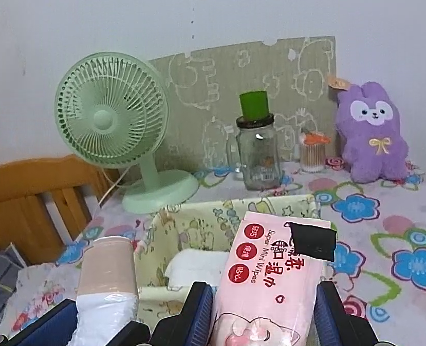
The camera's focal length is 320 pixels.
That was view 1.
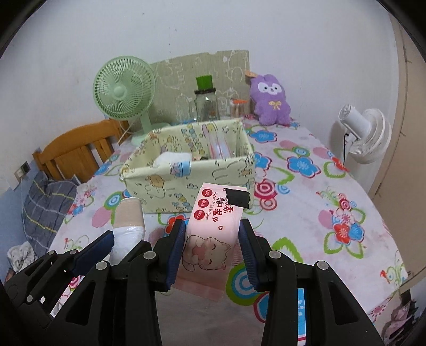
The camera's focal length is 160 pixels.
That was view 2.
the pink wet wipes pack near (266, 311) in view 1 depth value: 11 cm
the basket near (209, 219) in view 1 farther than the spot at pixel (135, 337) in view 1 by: 29 cm
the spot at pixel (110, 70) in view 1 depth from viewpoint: 48 cm
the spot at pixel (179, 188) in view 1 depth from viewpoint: 66 cm
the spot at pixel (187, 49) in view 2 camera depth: 47 cm
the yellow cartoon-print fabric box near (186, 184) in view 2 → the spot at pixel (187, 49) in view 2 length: 57 cm
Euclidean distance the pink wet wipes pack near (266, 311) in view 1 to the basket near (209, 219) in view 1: 29 cm
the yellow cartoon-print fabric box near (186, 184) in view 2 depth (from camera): 22 cm
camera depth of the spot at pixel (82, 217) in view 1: 85 cm
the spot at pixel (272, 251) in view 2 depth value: 8 cm
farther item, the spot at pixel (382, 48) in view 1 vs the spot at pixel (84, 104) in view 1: the spot at pixel (382, 48) in view 1
